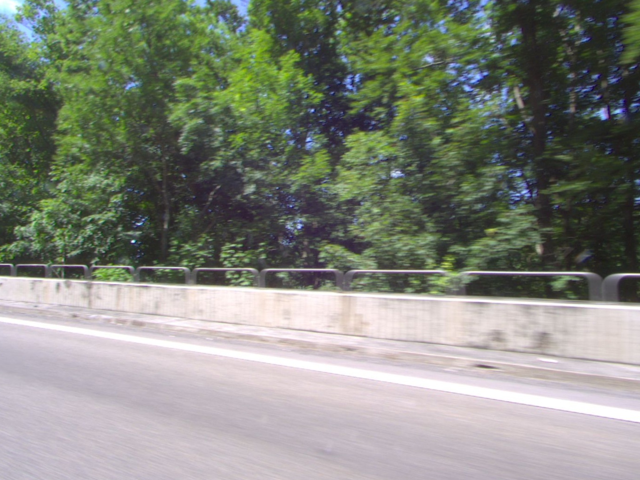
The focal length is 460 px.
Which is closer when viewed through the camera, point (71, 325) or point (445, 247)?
point (71, 325)

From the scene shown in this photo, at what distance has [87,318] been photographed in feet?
36.1

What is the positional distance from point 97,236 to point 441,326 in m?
18.2

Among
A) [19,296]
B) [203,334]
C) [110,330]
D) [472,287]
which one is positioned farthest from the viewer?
[19,296]

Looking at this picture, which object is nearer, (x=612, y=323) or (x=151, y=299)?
(x=612, y=323)

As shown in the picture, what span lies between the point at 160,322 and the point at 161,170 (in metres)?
13.2

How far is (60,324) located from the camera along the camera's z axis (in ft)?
33.6

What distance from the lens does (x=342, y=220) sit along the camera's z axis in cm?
1713

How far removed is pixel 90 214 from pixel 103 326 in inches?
531

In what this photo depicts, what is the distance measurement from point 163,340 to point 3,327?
4321 mm

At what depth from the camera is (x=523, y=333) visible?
20.6 feet

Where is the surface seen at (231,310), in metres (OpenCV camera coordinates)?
(-1.81, 1.39, 9.42)

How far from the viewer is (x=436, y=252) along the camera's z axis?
13.0 m

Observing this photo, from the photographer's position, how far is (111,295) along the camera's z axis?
11723mm

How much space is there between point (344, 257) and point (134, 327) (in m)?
5.96

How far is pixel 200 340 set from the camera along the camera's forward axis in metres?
8.32

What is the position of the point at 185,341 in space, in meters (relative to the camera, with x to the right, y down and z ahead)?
(-2.43, 1.76, 8.32)

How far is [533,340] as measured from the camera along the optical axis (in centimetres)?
619

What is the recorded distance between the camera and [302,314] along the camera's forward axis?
27.6 ft

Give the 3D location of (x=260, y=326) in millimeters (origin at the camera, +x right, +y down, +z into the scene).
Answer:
(-1159, 1623, 8912)

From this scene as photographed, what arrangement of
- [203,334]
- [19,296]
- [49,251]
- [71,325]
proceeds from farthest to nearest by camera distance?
1. [49,251]
2. [19,296]
3. [71,325]
4. [203,334]

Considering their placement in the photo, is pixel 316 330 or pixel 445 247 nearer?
pixel 316 330

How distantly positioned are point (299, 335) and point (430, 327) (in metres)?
2.25
